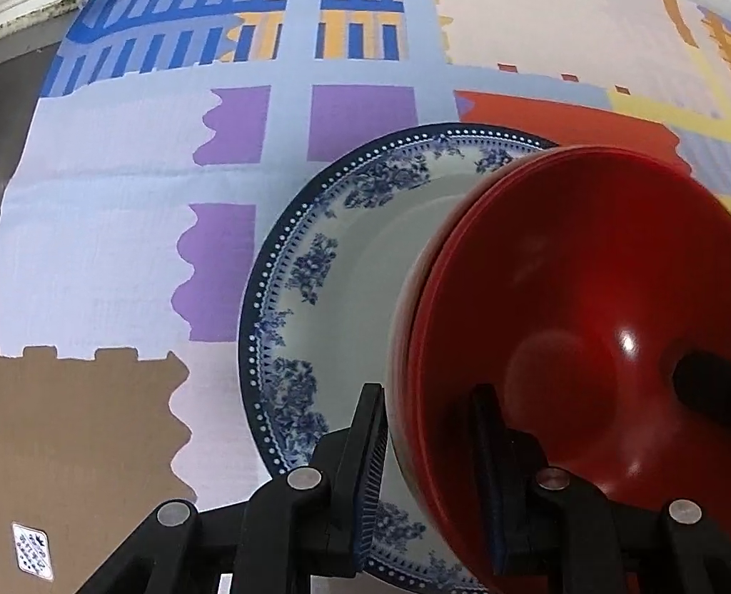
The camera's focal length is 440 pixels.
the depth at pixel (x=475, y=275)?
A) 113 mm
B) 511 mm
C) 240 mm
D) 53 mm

A

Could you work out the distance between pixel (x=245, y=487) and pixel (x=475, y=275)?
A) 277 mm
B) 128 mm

B

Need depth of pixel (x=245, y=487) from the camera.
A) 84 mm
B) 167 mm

B

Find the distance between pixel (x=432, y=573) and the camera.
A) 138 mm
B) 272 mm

A

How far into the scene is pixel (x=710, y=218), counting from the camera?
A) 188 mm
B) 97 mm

B

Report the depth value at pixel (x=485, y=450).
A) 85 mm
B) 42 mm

A

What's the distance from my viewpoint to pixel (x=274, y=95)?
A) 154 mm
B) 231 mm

B

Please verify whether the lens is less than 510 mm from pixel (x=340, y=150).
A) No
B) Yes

B

